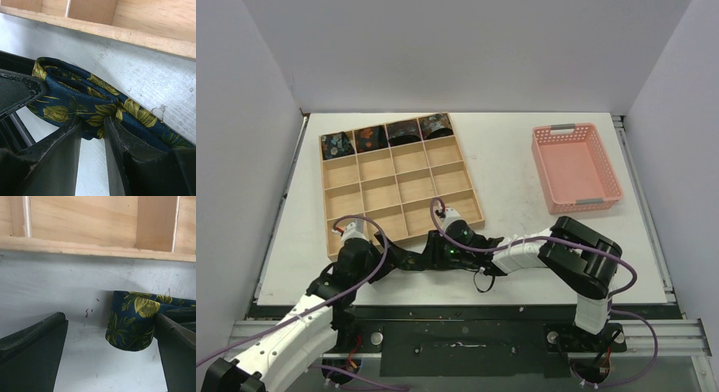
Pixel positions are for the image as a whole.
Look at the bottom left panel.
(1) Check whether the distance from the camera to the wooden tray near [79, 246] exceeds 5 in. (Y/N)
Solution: N
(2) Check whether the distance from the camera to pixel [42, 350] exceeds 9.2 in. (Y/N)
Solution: N
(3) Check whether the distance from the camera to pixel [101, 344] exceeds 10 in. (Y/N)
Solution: N
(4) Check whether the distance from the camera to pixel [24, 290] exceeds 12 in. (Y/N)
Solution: N
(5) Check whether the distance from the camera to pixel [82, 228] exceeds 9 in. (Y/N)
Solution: N
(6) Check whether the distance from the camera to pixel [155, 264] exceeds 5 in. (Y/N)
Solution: Y
